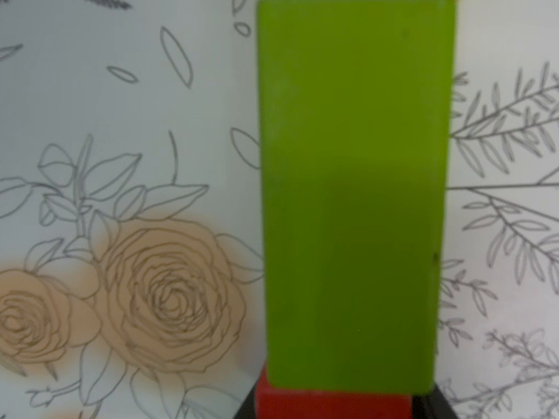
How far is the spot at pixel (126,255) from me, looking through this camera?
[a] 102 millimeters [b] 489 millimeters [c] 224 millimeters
[a] 102 millimeters
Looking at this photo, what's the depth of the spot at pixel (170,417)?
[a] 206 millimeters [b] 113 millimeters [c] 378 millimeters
[b] 113 millimeters
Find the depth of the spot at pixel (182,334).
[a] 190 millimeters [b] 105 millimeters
[b] 105 millimeters
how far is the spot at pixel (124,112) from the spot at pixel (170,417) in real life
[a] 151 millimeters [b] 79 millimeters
[b] 79 millimeters
